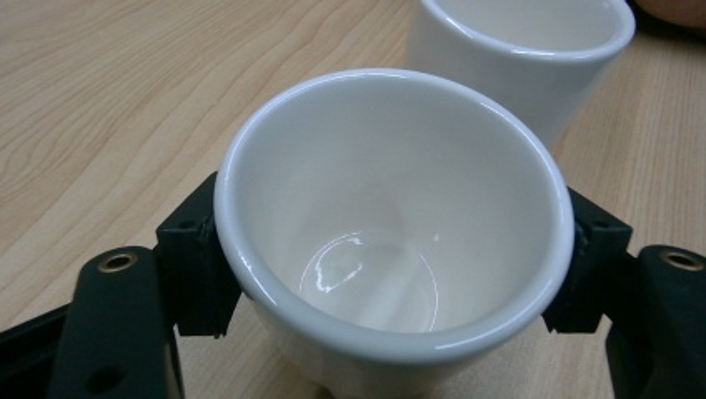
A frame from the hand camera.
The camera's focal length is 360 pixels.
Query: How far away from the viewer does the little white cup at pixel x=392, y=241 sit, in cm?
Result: That's 11.1 cm.
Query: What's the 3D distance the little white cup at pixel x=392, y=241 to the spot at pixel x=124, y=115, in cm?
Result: Straight line: 14.1 cm.
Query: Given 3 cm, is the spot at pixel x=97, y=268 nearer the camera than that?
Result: no
